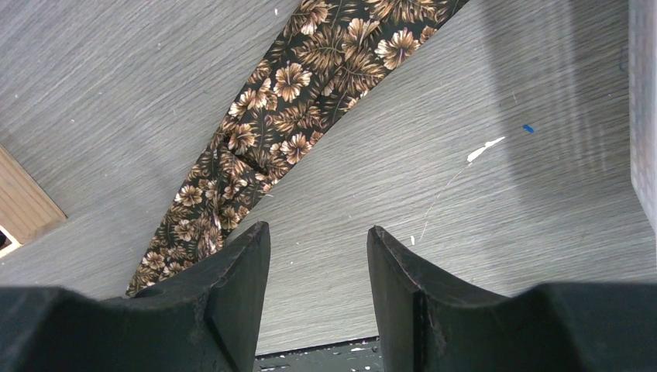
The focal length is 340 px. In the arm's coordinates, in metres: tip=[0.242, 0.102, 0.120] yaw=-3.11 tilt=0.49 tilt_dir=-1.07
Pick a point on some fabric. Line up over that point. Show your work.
Fabric: pixel (345, 42)
Going straight down, the gripper lands at: (355, 152)
Gap right in the image ≈ -0.007 m
Gap up in the image ≈ 0.075 m
Image right, in the arm's axes = (cos(yaw), sin(yaw)) = (cos(-3.11), sin(-3.11)) = (-1.000, -0.032)
Image up, in the arm's axes = (-sin(yaw), cos(yaw)) = (0.032, -1.000)
Move = gap right × image right + gap up × image up = -0.007 × (-1.000, -0.032) + 0.075 × (0.032, -1.000) = (0.009, -0.075) m
Target = tip + move = (0.242, 0.102) + (0.009, -0.075) = (0.251, 0.027) m
Distance to move = √(0.009² + (-0.075)²) = 0.076 m
Lined up to begin with (within 0.02 m)? 0.076 ≥ 0.02, so no
